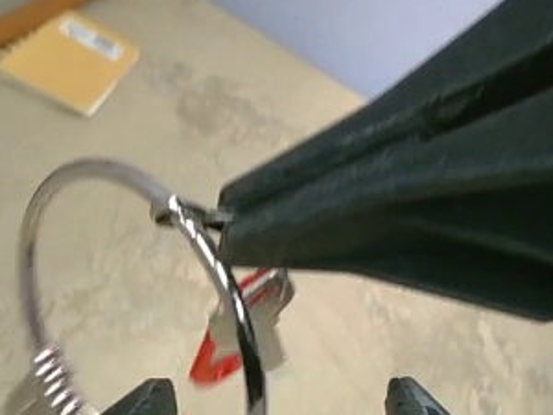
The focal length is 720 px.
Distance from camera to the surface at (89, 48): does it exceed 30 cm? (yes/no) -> yes
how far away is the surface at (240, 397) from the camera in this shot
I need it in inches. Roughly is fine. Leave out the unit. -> 17
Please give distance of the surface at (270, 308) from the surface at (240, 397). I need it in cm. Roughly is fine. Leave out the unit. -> 27
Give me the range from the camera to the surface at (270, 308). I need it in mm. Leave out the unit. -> 179
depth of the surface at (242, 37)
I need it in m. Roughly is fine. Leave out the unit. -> 0.71
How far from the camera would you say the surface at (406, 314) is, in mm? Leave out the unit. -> 535
